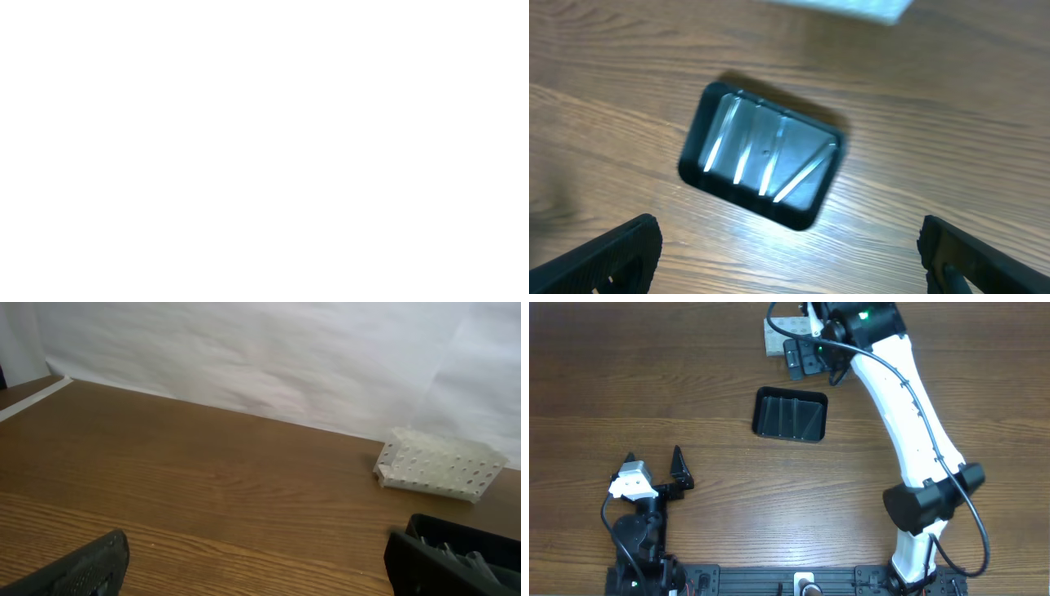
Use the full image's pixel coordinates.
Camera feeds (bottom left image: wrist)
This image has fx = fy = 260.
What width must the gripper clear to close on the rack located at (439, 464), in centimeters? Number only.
9.9
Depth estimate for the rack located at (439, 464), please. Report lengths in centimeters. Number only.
43.7
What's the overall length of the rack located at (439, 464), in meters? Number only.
0.190
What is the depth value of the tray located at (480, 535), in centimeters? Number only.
33.1
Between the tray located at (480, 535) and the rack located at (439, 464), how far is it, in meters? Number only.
0.138
